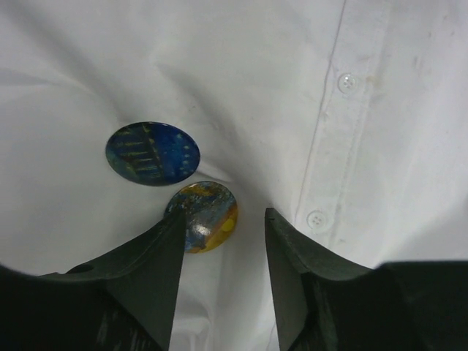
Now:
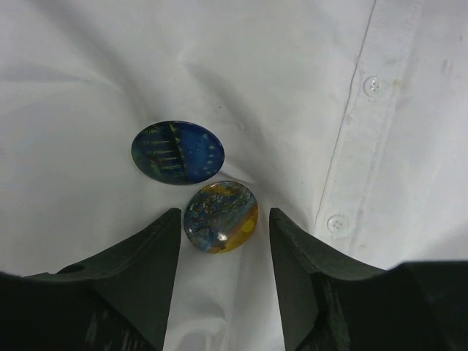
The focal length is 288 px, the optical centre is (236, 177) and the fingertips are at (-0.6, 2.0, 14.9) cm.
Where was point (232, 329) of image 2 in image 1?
[215, 328]
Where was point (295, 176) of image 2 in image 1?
[273, 174]
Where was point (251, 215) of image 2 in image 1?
[231, 214]
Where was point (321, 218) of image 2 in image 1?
[301, 214]
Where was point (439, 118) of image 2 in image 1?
[412, 113]
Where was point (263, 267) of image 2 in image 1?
[245, 265]
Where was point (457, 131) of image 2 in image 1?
[430, 126]
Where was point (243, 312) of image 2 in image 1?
[225, 310]
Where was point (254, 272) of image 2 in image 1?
[236, 270]
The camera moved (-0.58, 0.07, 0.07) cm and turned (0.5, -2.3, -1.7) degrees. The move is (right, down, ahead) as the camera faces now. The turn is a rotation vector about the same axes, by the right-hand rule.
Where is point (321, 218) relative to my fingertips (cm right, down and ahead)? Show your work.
Match in image 1: (301, 214)
Lens distortion: small
With the camera's turn undone = (301, 214) rotated by (-0.5, 2.3, 1.7) degrees = (312, 219)
Parallax in x = 312 - 321 = -9 px, too small to triangulate
Estimated depth ~ 17.1 cm
Right of the camera = (x - centre x) * depth / focal length = (321 - 236) * 17.1 / 288 = 5.0 cm
Down from the camera = (y - centre y) * depth / focal length = (218 - 177) * 17.1 / 288 = 2.4 cm
From the fingertips = (right, down, depth) - fingertips = (5.0, 2.4, 17.1) - (-0.6, 2.0, 14.9) = (5.6, 0.4, 2.2) cm
Would the fingertips close on that exact spot? no
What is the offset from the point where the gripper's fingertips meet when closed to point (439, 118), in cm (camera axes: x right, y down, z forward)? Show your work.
Match in image 1: (412, 113)
Lens distortion: small
With the camera's turn undone = (412, 113) rotated by (-0.5, 2.3, 1.7) degrees = (430, 120)
Parallax in x = 430 - 439 = -9 px, too small to triangulate
Estimated depth ~ 18.8 cm
Right of the camera ~ 13.5 cm
Down from the camera ~ -3.9 cm
From the fingertips = (right, down, depth) - fingertips = (13.5, -3.9, 18.8) - (-0.6, 2.0, 14.9) = (14.1, -5.9, 3.9) cm
Would the fingertips close on that exact spot? no
